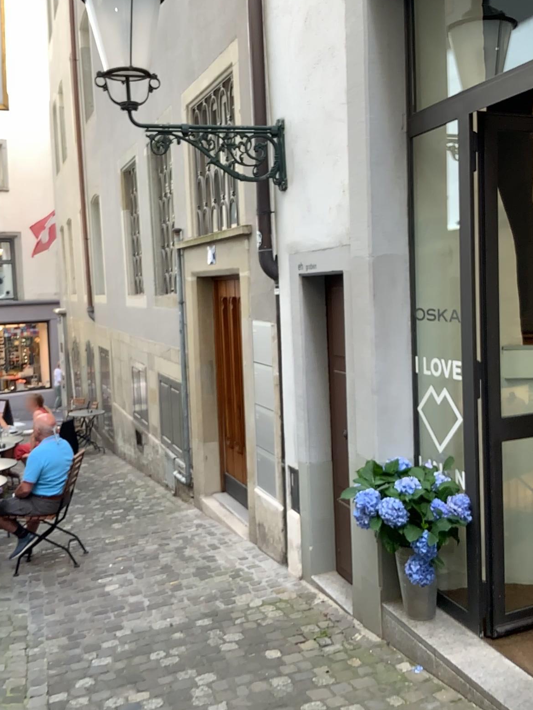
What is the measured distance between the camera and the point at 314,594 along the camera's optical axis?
453cm

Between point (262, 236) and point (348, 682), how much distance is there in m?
2.78

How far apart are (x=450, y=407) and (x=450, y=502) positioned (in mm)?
561

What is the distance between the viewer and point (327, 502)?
4.67m

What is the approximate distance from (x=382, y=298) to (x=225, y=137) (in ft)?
5.26

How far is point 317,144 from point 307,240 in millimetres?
559

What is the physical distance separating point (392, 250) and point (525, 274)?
963 mm

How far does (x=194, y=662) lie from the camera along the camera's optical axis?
12.2 ft

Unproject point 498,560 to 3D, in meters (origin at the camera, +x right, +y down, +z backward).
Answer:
(1.06, 0.94, -3.38)

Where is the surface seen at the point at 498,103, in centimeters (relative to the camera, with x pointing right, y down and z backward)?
(108, -117, -338)

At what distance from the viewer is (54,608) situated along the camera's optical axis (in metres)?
4.71

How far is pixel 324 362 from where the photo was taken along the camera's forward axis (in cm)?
461

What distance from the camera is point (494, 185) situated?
10.7 ft

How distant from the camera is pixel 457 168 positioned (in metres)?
3.30

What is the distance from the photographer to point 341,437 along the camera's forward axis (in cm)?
459

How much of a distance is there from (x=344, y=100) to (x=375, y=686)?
2788 mm

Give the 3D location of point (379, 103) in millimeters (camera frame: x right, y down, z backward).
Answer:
(555, -1242, -3582)

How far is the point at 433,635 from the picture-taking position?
3413 millimetres
